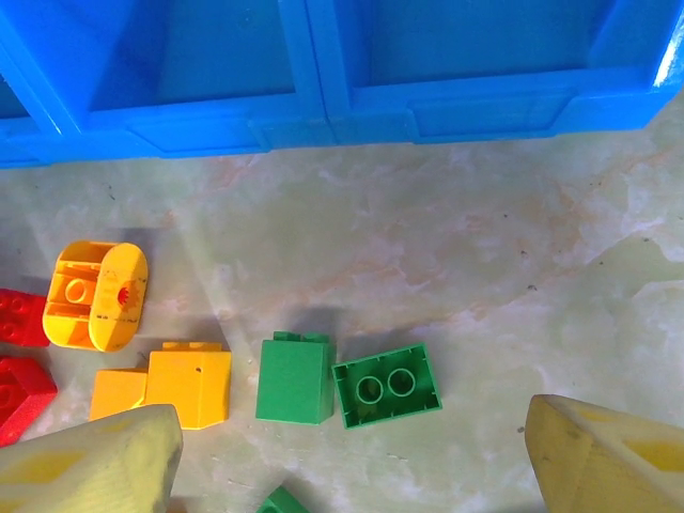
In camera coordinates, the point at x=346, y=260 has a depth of 243 mm.
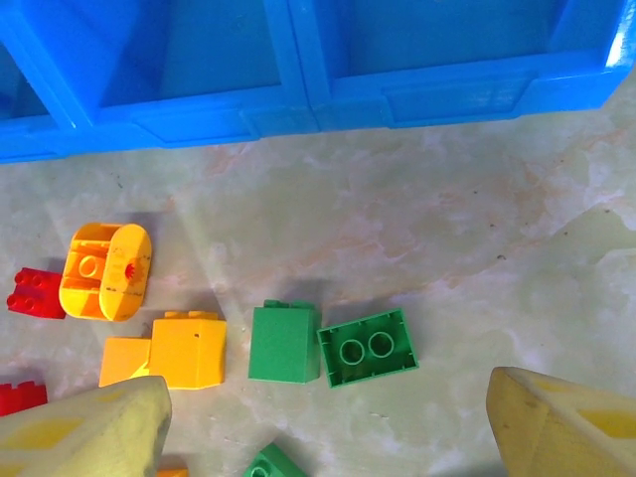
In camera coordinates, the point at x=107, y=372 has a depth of 226 mm.
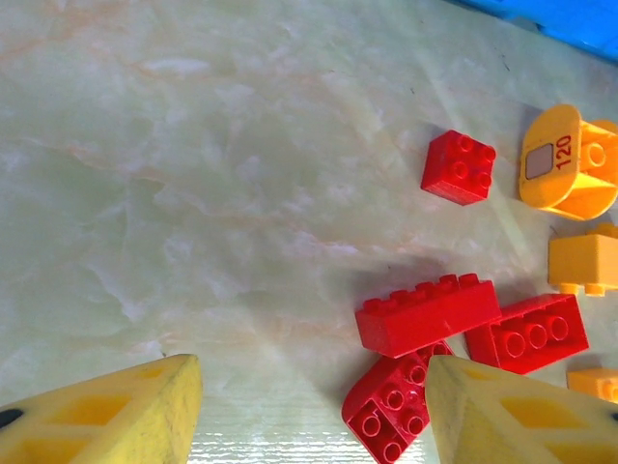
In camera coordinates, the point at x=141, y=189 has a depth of 175 mm.
